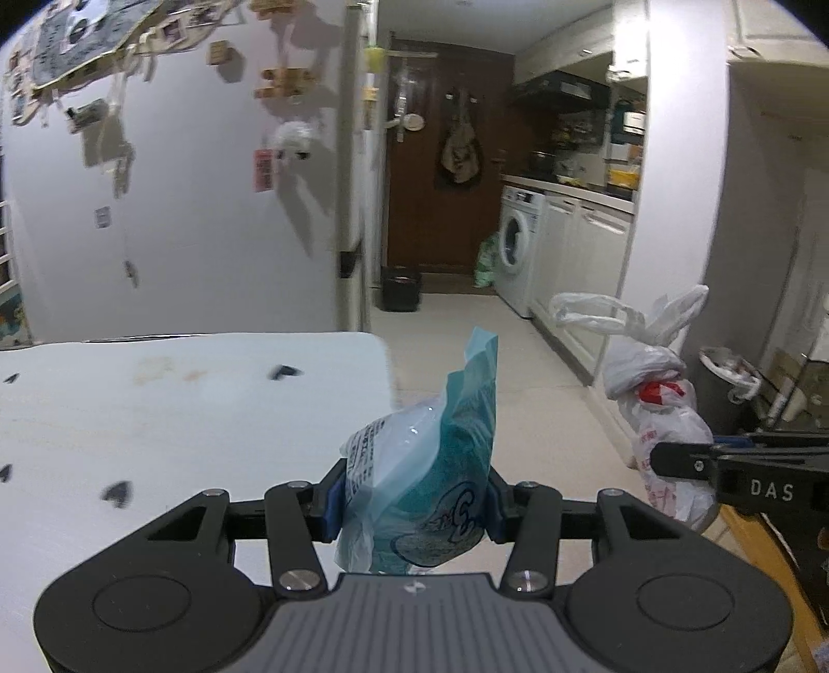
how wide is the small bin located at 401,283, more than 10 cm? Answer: Yes.
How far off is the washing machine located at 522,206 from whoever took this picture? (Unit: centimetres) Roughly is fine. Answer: 226 cm.
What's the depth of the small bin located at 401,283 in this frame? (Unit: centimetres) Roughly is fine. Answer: 236 cm.
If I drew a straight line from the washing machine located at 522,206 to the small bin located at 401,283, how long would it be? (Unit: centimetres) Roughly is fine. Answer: 94 cm.
